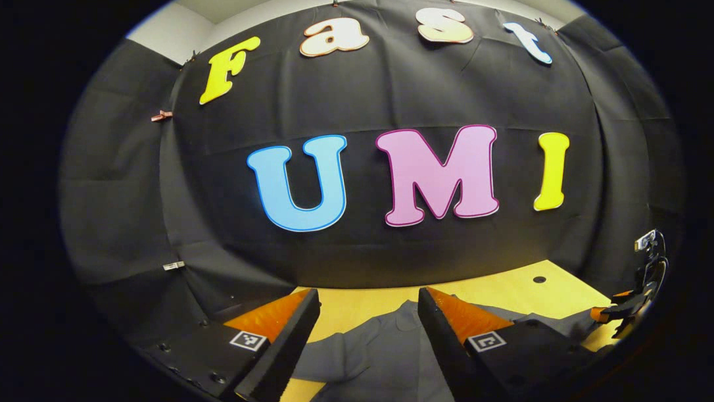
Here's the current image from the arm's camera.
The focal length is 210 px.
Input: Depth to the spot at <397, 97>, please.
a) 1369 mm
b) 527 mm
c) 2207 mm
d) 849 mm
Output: b
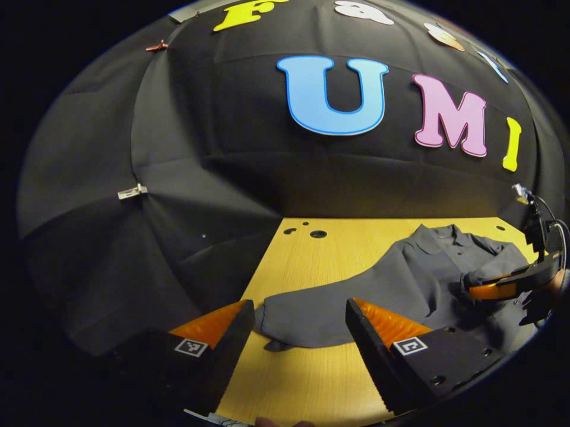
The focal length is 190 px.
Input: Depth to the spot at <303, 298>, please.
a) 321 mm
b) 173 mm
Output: a
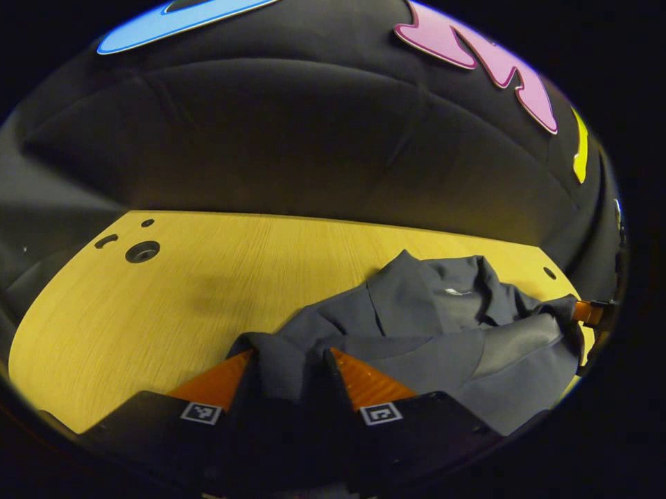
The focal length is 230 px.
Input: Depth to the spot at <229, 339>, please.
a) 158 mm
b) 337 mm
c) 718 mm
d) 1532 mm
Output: a
